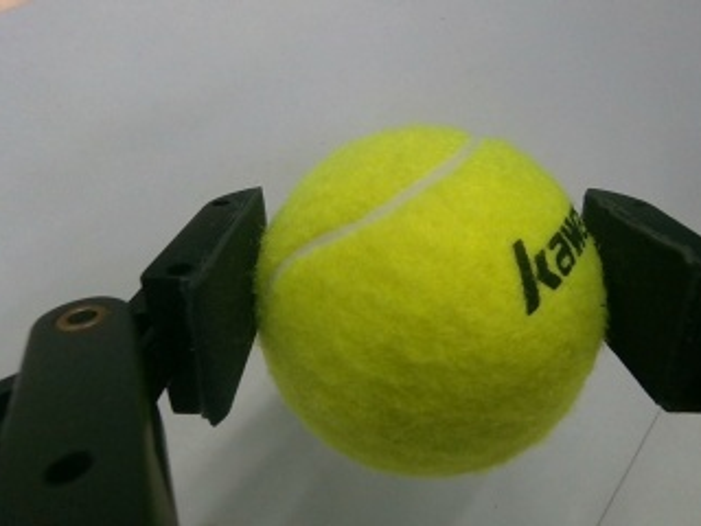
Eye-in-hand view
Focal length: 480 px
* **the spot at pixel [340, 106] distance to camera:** 21 centimetres.
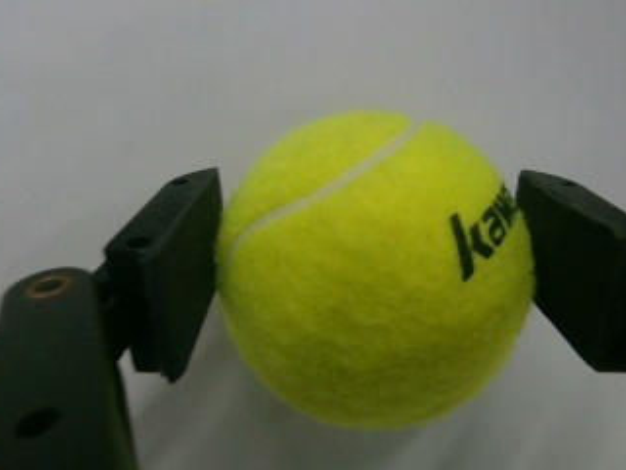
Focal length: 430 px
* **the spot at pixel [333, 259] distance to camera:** 6 centimetres.
